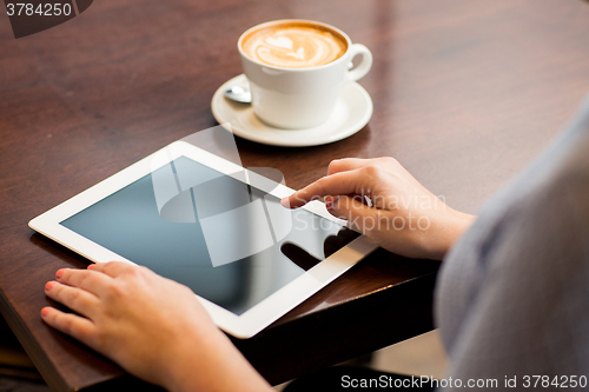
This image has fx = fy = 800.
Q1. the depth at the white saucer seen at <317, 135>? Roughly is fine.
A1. Roughly 78 centimetres.

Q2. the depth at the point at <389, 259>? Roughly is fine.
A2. Roughly 66 centimetres.

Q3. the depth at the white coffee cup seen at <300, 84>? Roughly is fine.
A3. Roughly 76 centimetres.

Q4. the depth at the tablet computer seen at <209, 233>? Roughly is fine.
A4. Roughly 67 centimetres.

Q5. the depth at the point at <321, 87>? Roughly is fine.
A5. Roughly 77 centimetres.

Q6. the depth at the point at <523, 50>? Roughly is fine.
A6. Roughly 95 centimetres.

